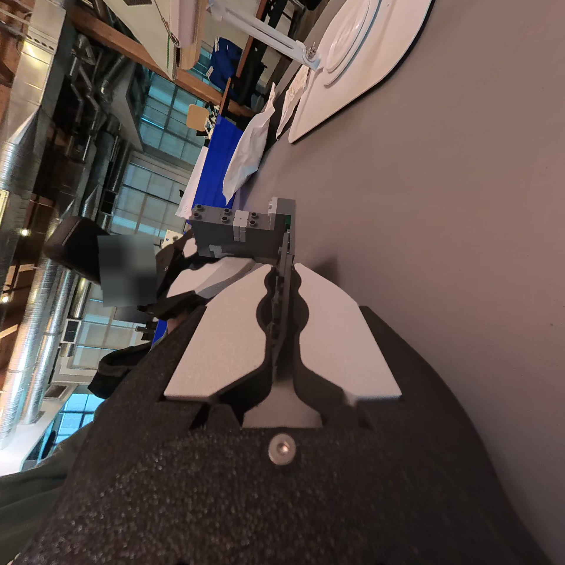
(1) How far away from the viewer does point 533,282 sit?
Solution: 82 mm
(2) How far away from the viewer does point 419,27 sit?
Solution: 164 mm
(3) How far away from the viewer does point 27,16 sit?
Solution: 2812 mm
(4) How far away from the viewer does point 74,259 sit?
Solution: 198 mm
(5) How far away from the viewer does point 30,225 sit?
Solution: 4076 mm
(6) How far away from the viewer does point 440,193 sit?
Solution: 122 mm
